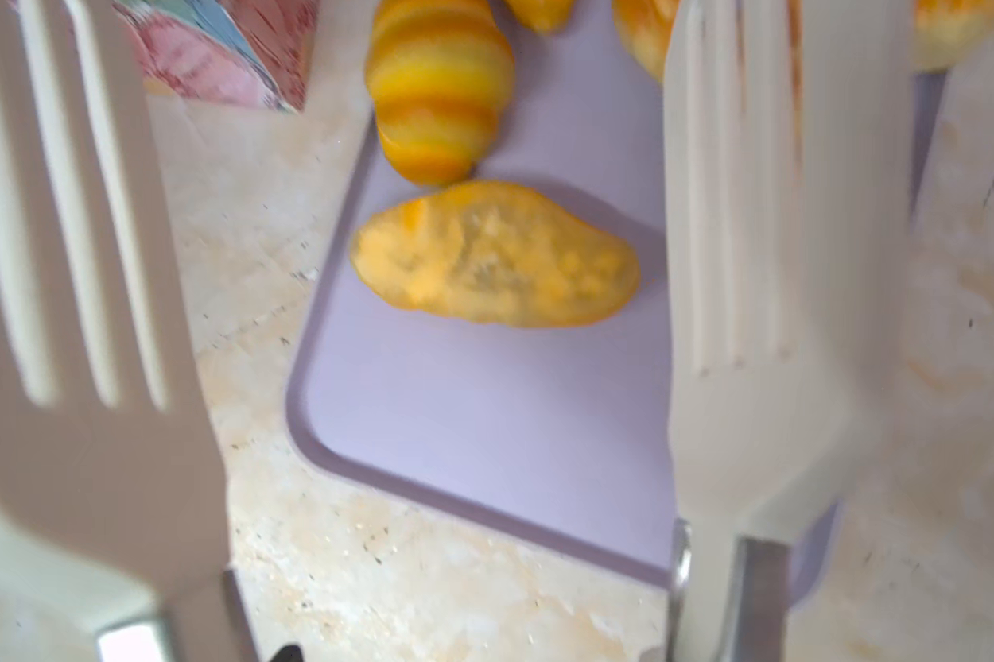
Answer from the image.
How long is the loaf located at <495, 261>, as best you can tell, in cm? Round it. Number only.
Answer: 13
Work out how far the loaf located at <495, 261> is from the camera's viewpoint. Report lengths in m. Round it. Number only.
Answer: 0.23
